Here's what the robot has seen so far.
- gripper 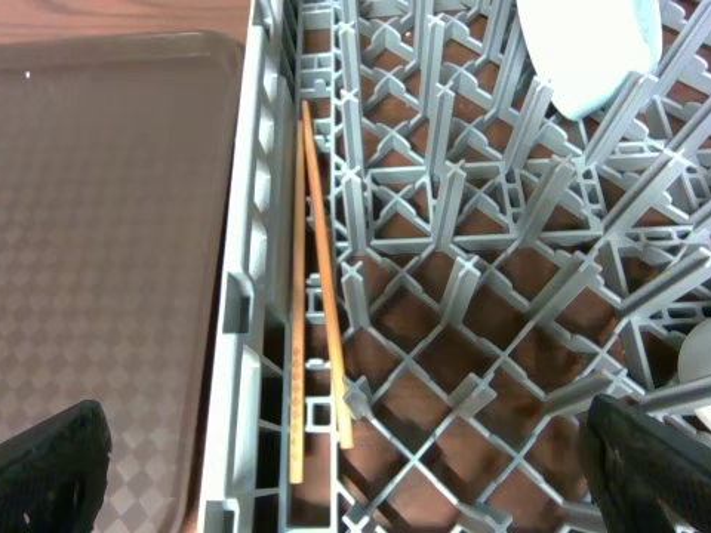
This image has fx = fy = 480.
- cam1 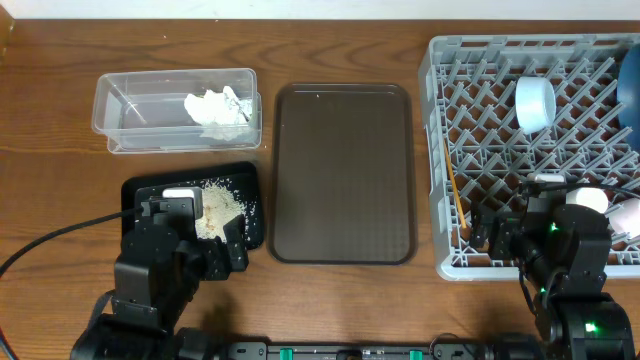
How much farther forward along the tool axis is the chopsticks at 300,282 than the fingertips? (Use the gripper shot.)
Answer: 19.7 centimetres.
